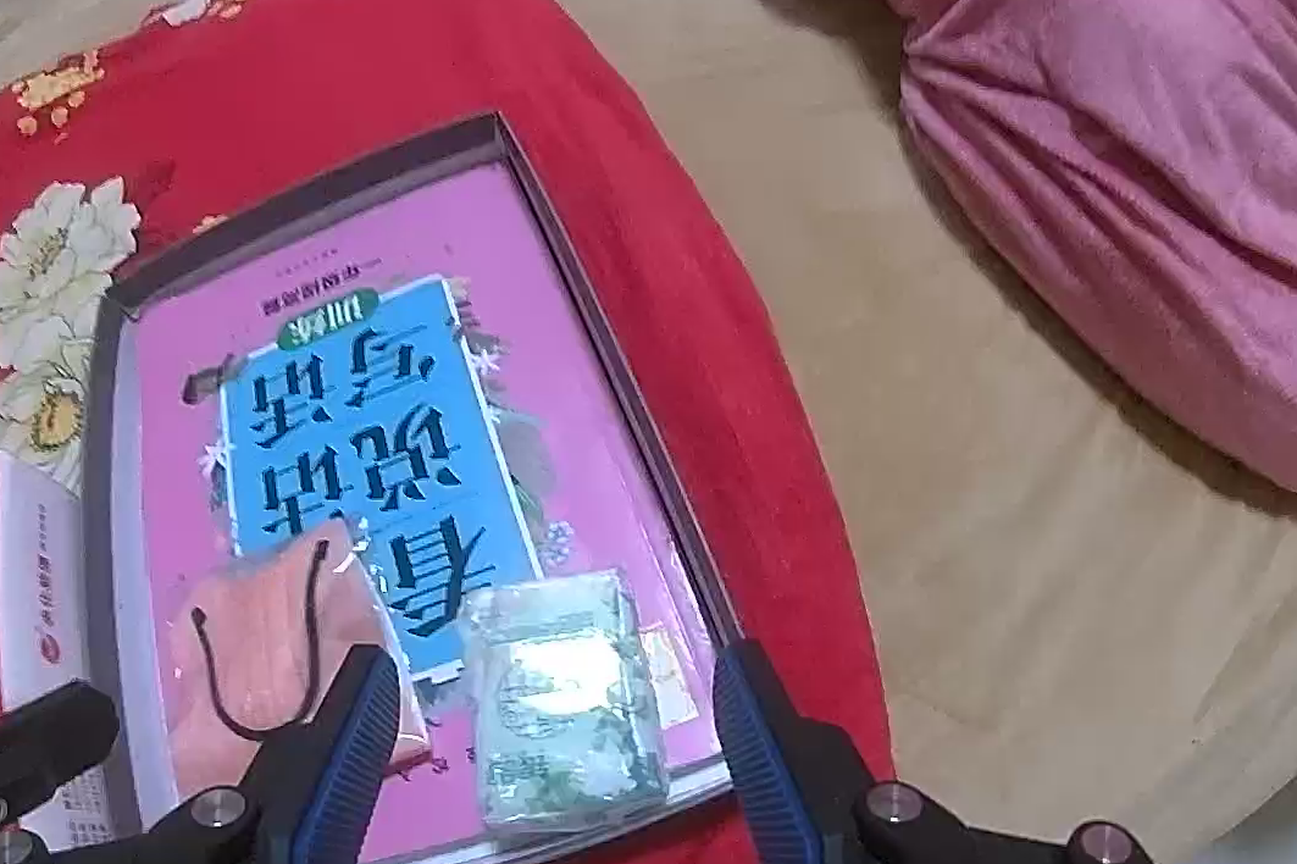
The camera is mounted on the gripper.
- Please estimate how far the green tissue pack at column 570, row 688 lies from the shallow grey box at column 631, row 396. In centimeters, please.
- roughly 10.2 cm
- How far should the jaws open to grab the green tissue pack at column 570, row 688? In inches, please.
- Roughly 2.1 in.
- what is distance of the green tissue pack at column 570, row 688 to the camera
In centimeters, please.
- Looks like 20.9 cm.
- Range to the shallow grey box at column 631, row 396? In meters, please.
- Depth: 0.256 m.
